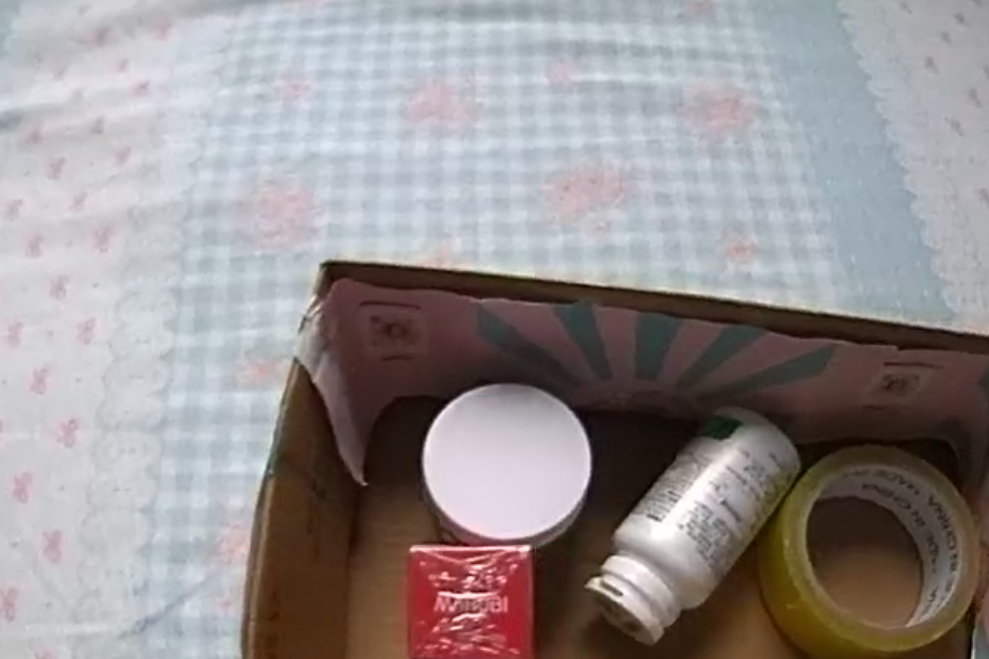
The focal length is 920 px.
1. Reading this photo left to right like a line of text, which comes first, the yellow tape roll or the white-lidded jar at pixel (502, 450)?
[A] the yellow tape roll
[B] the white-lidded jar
B
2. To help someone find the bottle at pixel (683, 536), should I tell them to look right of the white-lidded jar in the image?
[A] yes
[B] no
A
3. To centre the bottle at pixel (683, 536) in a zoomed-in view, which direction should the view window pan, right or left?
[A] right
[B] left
A
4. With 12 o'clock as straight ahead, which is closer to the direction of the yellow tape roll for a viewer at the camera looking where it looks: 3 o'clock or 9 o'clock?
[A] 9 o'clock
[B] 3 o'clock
B
